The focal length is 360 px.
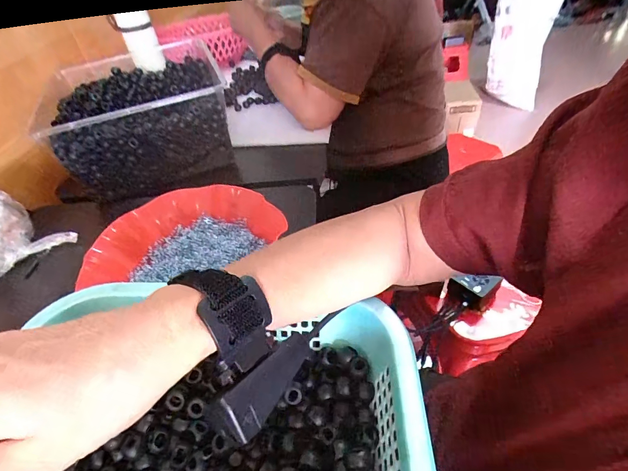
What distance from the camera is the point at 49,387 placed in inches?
5.73

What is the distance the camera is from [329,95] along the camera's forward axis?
0.642m

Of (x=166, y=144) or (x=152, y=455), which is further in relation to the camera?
(x=166, y=144)

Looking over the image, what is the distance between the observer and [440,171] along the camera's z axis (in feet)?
3.050

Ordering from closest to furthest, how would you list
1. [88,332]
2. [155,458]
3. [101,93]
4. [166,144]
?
[88,332] < [155,458] < [166,144] < [101,93]

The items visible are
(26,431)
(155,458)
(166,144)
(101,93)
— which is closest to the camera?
(26,431)

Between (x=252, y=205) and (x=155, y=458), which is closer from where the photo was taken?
(x=155, y=458)

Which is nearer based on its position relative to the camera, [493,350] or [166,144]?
[166,144]

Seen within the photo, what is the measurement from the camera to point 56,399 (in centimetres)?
14.6

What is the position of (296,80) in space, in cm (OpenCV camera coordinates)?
(-3.2, -27.3, 63.1)

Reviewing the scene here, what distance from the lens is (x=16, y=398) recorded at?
0.140 meters

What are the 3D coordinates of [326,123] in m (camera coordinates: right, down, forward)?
(0.027, -0.240, 0.767)

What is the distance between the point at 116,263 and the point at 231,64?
0.698 m

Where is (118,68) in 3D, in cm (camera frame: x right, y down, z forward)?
(-37.2, -31.8, 68.3)

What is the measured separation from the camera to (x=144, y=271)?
1.442 ft

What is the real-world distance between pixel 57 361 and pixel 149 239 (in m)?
0.338

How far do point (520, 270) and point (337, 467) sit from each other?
190 mm

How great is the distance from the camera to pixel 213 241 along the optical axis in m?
0.453

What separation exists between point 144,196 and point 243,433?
51.9 cm

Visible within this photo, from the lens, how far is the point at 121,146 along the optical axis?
0.551 m

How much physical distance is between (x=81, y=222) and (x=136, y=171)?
11.4cm

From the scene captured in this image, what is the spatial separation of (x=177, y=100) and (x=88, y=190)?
21.3cm

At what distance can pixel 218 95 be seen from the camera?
54.7cm
